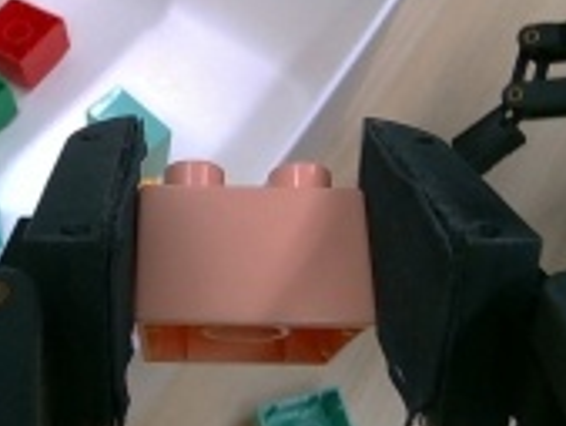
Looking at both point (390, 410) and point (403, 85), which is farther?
point (403, 85)

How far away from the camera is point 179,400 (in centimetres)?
28.3

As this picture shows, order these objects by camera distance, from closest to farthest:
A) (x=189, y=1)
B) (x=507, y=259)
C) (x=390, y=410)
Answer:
1. (x=507, y=259)
2. (x=390, y=410)
3. (x=189, y=1)

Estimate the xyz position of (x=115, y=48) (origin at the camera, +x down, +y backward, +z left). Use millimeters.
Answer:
(-80, -343, 82)

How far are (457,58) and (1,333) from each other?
0.35 meters

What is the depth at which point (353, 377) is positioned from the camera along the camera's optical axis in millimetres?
300

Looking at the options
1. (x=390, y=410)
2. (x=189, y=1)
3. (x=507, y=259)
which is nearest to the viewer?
(x=507, y=259)

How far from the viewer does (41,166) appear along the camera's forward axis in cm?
30.7

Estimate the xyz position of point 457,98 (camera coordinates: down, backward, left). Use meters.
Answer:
(-0.057, -0.372, -0.085)

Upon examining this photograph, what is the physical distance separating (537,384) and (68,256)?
0.160ft

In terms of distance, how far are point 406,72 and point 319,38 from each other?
65 millimetres

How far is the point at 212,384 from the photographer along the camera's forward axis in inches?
11.33

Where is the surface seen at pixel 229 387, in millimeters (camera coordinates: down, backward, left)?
(67, -288, 22)

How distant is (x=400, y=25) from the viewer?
387mm

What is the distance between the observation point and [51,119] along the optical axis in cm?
31.9

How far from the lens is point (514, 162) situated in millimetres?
360

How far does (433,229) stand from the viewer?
0.08 meters

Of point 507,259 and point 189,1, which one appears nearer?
point 507,259

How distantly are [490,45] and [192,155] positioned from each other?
0.17m

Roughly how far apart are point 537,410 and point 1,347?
5.2 centimetres

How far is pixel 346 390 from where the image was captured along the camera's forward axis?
0.30 meters

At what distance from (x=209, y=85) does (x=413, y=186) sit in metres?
0.27
